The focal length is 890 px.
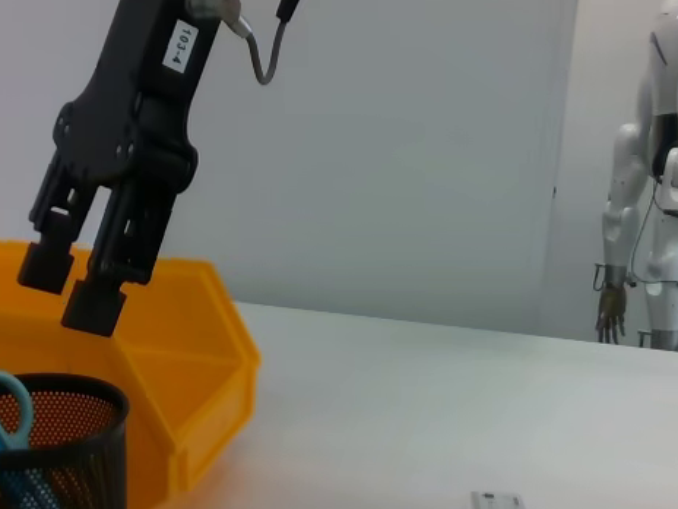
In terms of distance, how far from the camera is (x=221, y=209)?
3.109 ft

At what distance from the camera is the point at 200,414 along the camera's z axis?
478 mm

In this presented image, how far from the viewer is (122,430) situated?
36.5cm

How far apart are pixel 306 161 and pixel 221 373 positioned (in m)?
0.40

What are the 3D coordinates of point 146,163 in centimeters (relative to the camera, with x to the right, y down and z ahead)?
(-8.5, -4.0, 39.4)

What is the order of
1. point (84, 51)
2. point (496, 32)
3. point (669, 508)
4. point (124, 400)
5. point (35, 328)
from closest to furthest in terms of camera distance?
point (124, 400) < point (35, 328) < point (669, 508) < point (84, 51) < point (496, 32)

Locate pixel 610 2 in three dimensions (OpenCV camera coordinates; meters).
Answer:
(0.780, -0.727, 2.629)

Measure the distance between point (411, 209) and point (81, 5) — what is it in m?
0.37

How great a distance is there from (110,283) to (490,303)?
0.58 meters

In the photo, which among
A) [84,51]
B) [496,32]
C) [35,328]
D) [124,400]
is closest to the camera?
[124,400]

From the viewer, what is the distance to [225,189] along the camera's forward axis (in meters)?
0.94

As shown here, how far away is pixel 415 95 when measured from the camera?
889 millimetres

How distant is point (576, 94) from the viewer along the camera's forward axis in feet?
8.88

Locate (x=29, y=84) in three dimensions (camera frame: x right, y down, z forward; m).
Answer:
(-0.236, -0.130, 0.686)

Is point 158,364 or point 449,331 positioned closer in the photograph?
point 158,364

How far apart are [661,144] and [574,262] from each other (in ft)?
2.42

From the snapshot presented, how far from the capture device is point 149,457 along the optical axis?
0.44m

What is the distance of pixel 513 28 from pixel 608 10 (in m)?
1.94

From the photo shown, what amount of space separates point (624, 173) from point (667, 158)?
1.003 feet

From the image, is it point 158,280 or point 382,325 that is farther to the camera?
point 382,325

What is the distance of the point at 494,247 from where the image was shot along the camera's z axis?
2.985 ft

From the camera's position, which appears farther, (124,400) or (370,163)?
(370,163)

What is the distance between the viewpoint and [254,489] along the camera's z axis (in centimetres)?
52.5
